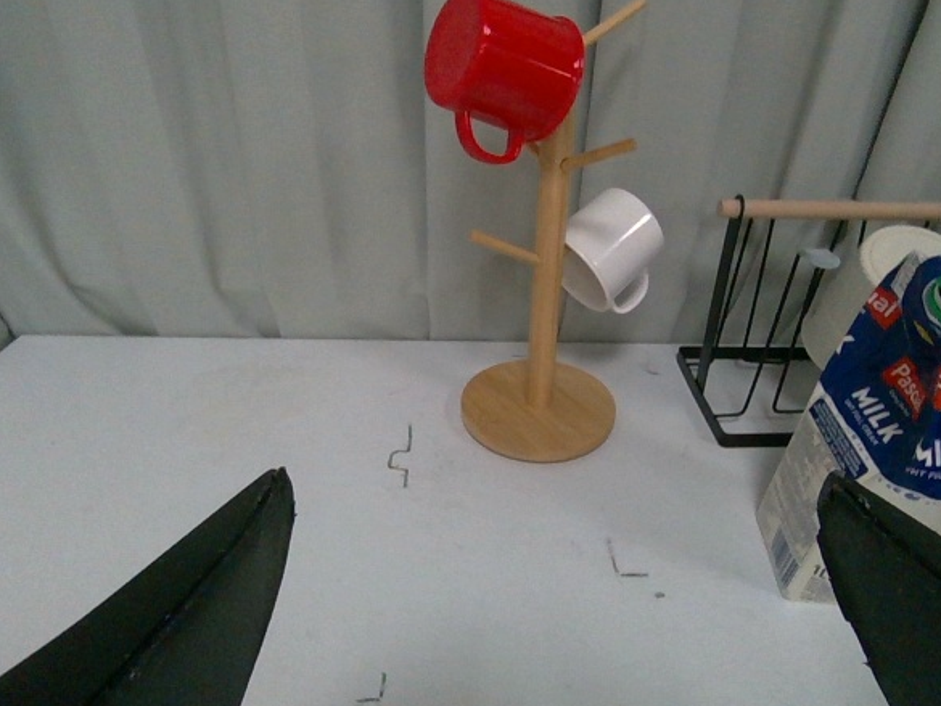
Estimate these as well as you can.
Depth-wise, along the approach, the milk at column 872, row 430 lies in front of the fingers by 19 centimeters.
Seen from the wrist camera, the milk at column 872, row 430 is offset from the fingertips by 19 centimeters right.
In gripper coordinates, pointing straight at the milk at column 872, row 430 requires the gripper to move down.
